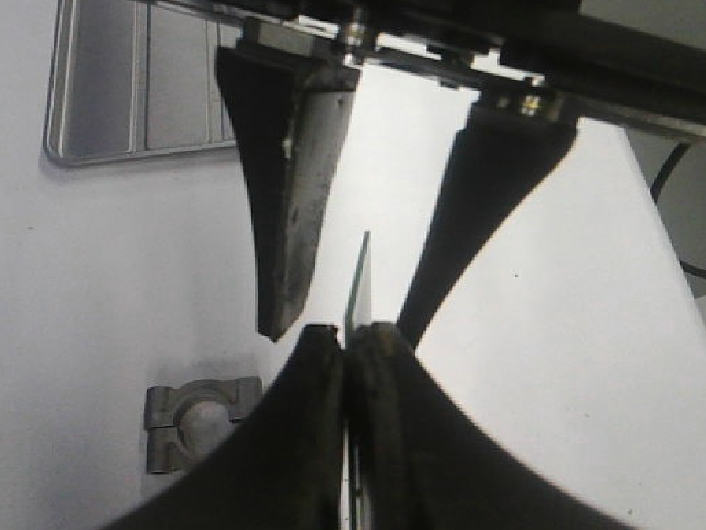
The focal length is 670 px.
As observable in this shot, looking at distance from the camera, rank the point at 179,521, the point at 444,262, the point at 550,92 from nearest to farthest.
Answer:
the point at 179,521
the point at 550,92
the point at 444,262

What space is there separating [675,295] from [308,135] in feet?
0.833

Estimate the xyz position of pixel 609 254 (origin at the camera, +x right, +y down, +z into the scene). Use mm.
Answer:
(131, -6, 348)

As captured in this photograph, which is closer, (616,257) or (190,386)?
(190,386)

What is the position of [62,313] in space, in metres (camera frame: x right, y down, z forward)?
(-0.148, 0.024, 0.345)

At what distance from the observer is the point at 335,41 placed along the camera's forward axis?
145mm

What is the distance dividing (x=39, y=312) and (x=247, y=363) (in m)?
0.112

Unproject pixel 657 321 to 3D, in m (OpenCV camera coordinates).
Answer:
(0.147, 0.027, 0.332)

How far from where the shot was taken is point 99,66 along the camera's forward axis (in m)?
0.409

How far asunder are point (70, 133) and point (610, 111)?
334mm

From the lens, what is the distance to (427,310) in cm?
16.0

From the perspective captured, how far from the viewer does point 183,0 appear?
0.506 feet

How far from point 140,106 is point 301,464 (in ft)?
1.180

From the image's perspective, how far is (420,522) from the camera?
67mm

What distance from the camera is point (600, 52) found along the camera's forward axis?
0.133m

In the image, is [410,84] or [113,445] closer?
[113,445]

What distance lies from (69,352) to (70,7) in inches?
9.19

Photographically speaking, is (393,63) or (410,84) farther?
(410,84)

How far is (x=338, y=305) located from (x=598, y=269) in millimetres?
133

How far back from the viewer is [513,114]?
134 millimetres

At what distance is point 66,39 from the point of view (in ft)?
1.369

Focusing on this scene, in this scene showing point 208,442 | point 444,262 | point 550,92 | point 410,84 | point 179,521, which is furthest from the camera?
point 410,84

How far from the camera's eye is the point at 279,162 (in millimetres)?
151
